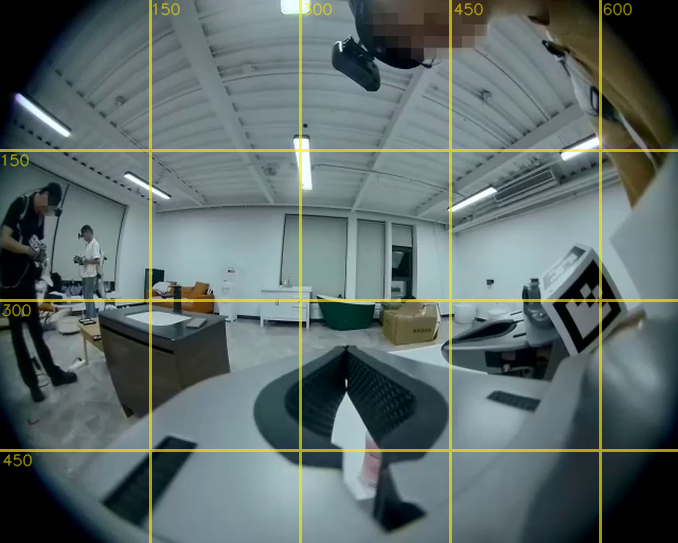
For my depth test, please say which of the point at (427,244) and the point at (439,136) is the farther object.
the point at (427,244)
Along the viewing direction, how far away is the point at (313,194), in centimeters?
~306 cm
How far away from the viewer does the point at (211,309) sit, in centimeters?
~289 cm
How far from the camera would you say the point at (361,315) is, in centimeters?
~302 cm
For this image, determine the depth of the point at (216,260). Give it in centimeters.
~304 cm
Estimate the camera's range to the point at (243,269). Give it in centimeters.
~314 cm
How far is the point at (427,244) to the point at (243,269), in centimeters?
~454 cm
